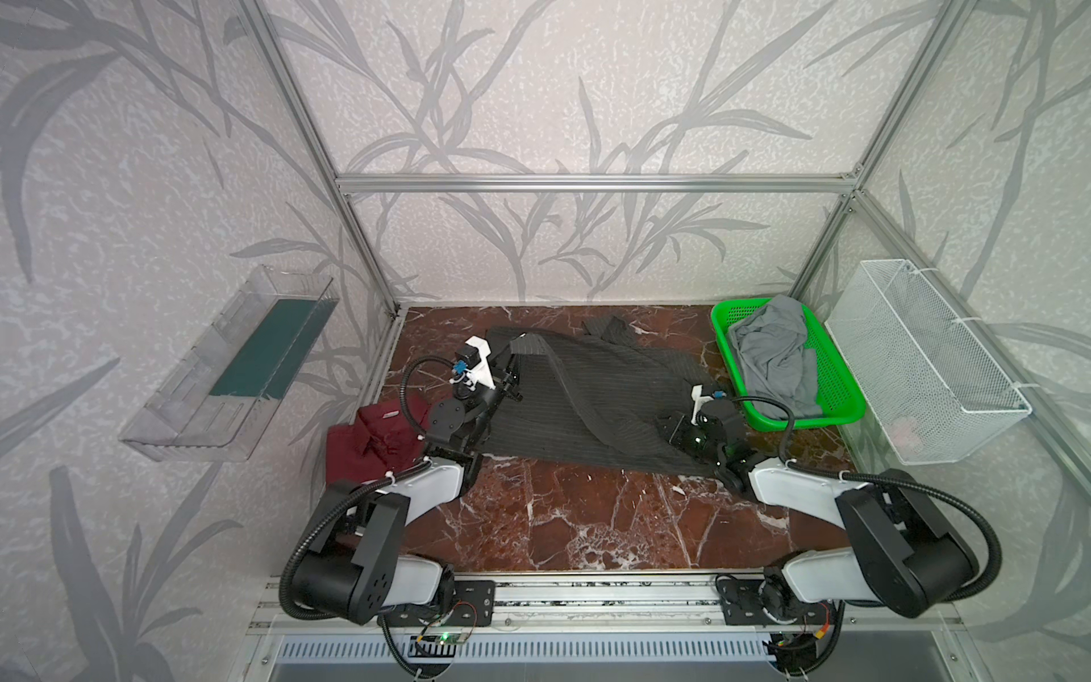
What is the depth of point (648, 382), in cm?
106.3
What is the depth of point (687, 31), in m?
0.769
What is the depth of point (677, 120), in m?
0.888
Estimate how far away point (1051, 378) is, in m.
0.603
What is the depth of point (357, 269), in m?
1.110
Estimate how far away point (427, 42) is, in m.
0.779
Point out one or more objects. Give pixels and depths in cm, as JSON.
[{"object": "aluminium cage frame", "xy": [344, 187], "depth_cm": 96.5}]
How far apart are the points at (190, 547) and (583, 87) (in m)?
1.036
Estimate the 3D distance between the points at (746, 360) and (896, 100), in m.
0.611
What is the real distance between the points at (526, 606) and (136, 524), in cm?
58.9
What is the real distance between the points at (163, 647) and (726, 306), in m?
1.235
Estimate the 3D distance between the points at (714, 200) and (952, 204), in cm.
45.1
